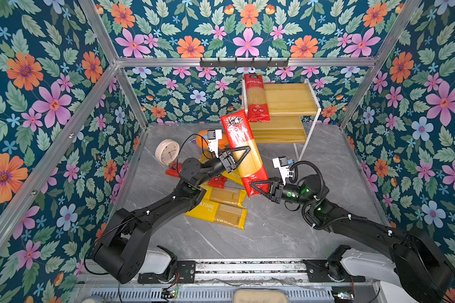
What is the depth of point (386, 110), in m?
0.92
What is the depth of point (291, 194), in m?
0.66
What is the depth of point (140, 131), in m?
1.25
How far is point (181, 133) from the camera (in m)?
1.21
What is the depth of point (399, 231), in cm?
46.9
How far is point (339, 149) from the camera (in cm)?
111.7
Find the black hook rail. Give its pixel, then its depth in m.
(218, 64), 0.933 m
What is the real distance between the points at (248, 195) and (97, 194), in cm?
64.5
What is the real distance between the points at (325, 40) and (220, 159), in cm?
70.1
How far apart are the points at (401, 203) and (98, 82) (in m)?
1.34
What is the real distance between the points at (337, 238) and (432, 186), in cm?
37.7
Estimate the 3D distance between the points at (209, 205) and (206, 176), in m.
0.29
